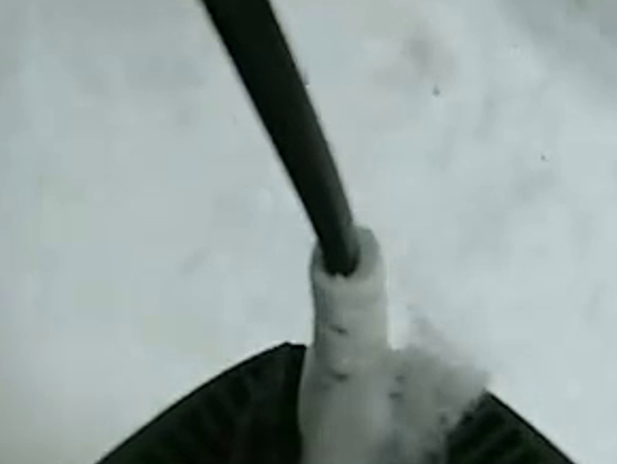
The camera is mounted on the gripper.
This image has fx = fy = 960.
The Euclidean distance from the white two-prong plug at pixel (341, 316) to pixel (241, 107) measures 13 centimetres.
Behind the white two-prong plug at pixel (341, 316), at a greater camera distance, sits pixel (45, 250), by 13 centimetres.
The depth of pixel (330, 109) is 24 centimetres.
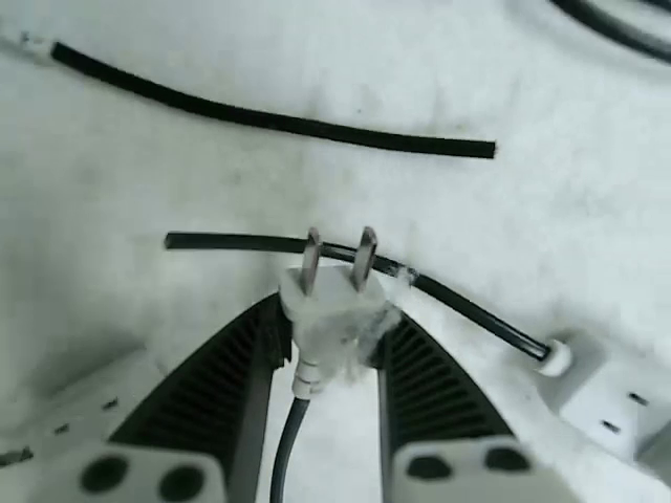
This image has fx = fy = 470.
The Euclidean distance from the white outlet socket at pixel (608, 393) to pixel (578, 123) measures 8 centimetres.
Behind pixel (309, 322), at a greater camera distance, sits the white outlet socket at pixel (608, 393), by 3 centimetres.
The depth of pixel (614, 238) is 14 centimetres.
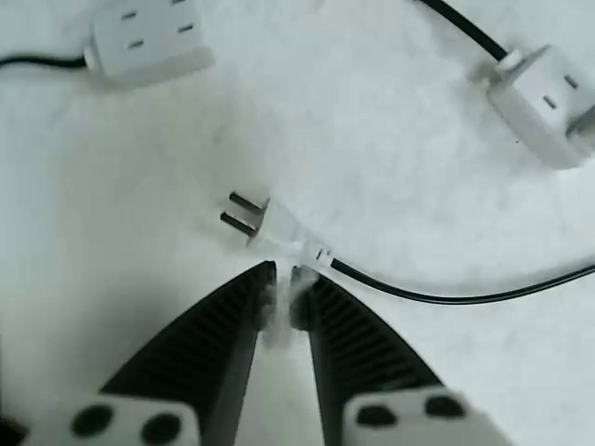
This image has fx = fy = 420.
The Euclidean distance from pixel (105, 108) to pixel (278, 206) measures 9 centimetres.
The depth of pixel (40, 70) is 19 centimetres.
